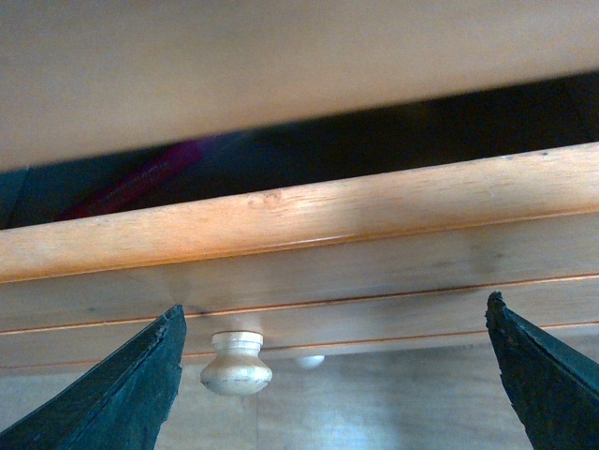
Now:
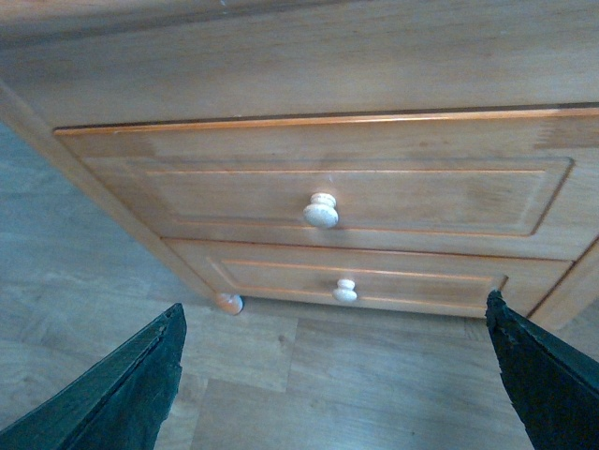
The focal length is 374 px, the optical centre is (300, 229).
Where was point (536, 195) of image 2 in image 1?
out of view
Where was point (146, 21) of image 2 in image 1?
out of view
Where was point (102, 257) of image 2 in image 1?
out of view
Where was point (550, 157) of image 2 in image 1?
out of view
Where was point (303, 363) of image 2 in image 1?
[272, 417]
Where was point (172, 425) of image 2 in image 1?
out of view
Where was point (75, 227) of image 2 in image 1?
out of view
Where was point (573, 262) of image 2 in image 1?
out of view
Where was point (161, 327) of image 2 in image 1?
on the gripper
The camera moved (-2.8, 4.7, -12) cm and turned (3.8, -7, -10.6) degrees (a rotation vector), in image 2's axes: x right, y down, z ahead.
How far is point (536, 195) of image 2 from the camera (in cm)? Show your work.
In image 1: out of view, so can't triangulate
Depth ≈ 23.1 cm
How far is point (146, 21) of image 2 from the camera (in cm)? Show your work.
In image 1: out of view, so can't triangulate
Depth ≈ 17.0 cm
